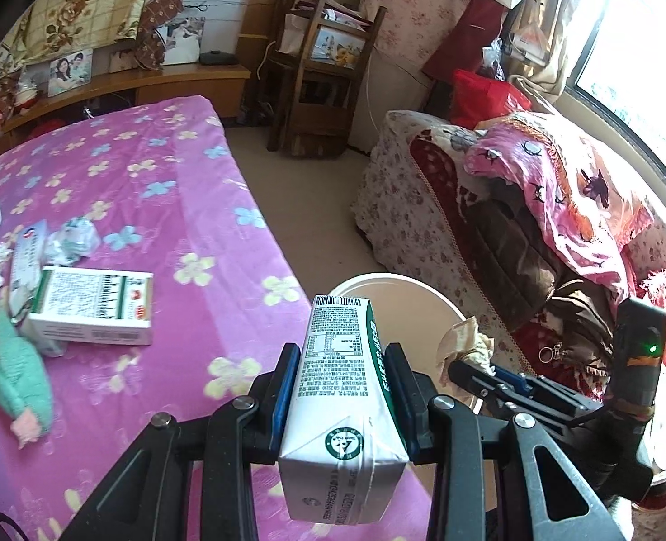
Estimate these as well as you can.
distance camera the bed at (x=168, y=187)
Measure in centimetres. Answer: Depth: 29.0 centimetres.
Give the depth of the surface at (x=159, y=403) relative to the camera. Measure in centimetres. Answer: It's roughly 14.7 centimetres from the lens.
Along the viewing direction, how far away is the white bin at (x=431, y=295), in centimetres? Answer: 42.2 centimetres from the camera.
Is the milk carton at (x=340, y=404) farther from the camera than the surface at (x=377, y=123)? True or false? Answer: False.
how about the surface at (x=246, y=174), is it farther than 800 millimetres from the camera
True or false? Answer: True.
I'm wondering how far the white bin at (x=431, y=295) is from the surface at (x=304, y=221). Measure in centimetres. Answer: It comes to 68.3 centimetres.
